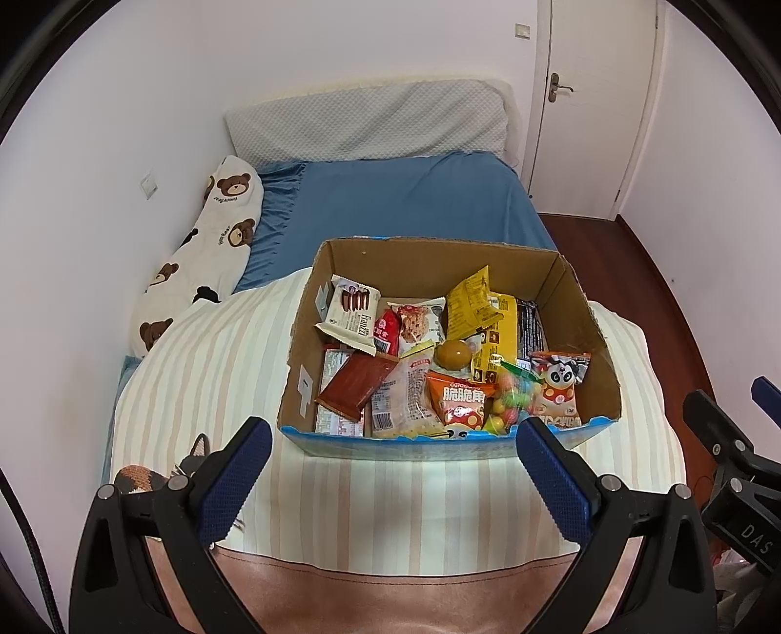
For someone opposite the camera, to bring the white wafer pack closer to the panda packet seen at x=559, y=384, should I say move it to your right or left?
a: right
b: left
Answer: b
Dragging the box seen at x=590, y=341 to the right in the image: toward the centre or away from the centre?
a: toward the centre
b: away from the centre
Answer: b
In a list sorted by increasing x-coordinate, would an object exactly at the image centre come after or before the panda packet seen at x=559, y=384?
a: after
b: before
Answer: b
